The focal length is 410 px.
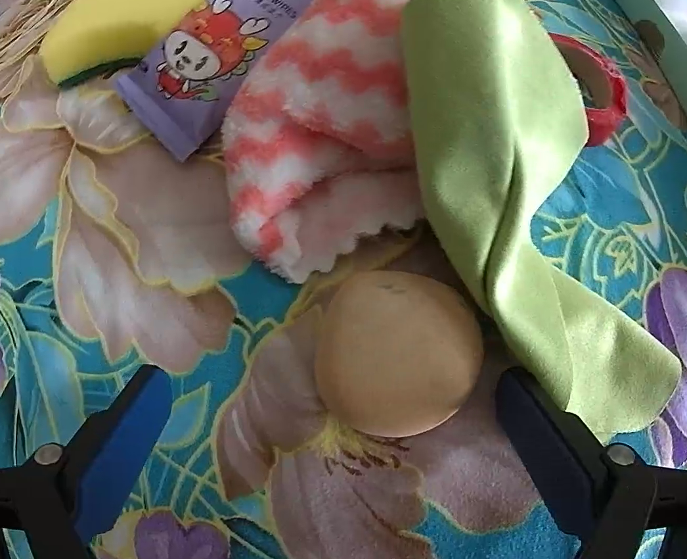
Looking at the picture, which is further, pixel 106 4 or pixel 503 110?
pixel 106 4

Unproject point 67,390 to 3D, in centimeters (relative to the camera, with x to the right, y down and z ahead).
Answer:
(-10.6, 4.5, 12.6)

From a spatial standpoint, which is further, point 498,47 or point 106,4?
point 106,4

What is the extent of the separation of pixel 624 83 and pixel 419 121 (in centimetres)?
11.8

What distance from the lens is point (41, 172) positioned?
0.520ft

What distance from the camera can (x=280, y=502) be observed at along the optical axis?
0.358ft

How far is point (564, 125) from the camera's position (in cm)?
11.0

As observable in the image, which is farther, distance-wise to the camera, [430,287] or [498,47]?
[430,287]

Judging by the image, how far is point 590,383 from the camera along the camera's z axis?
0.351 ft

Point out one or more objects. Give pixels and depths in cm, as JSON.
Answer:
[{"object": "yellow sponge", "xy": [123, 15], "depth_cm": 14.6}, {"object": "green cloth", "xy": [490, 146], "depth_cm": 8.8}, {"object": "pink-and-white fuzzy towel", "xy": [333, 81], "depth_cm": 10.0}, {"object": "tan squishy bun", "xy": [398, 350], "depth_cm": 10.7}]

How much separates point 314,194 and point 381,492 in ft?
0.314

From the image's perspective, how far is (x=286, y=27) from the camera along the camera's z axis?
14.5 centimetres

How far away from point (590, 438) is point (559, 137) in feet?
0.303

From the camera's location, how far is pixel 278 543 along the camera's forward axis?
0.343 feet

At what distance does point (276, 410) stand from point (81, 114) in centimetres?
17.8

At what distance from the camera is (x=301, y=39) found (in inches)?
3.90

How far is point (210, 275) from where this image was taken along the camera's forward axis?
137 millimetres

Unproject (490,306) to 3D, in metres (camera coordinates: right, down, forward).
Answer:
(0.039, 0.007, 0.103)
